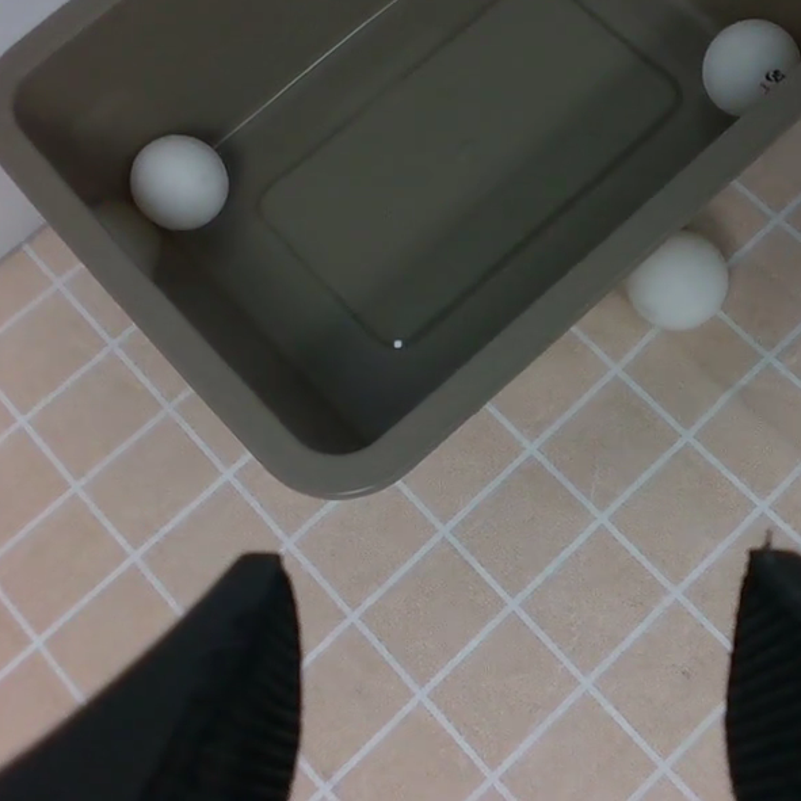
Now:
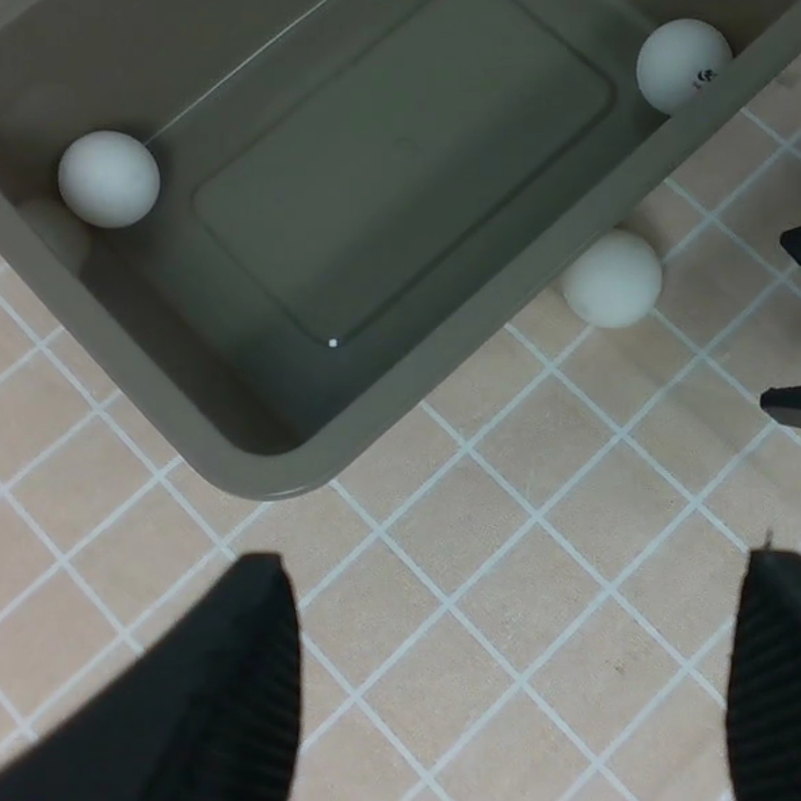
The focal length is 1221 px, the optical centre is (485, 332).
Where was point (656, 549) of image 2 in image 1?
[722, 553]
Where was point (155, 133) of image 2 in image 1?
[223, 137]
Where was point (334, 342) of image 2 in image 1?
[399, 343]
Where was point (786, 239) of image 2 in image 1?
moved
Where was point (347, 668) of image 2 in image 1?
[413, 667]
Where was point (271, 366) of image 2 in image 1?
[337, 367]
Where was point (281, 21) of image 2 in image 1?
[347, 25]
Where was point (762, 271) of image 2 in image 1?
out of view
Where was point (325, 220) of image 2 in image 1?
[391, 222]
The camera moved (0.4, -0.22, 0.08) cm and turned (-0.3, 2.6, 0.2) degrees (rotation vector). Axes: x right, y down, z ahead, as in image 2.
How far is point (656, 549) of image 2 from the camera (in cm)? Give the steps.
In image 1: (722, 553)
Lens distortion: small
With the camera's turn undone = (722, 553) rotated by (0.3, -2.6, -0.2) degrees = (666, 544)
Parallax in x = 666 - 656 = 10 px
Pixels from centre = 666 - 485 = 181 px
Depth = (focal length × move right - pixels from centre × move ahead) / parallax = (1221 × 0.4 - 181 × 0.08) / 10 = (488.4 - 14.48) / 10 = 473.92 / 10 = 47.4 cm
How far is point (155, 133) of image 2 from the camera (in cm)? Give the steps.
In image 1: (223, 137)
Lens distortion: small
With the camera's turn undone = (223, 137) rotated by (0.3, -2.6, -0.2) degrees = (163, 129)
Parallax in x = 163 - 155 = 8 px, too small to triangulate
Depth ≈ 53.1 cm
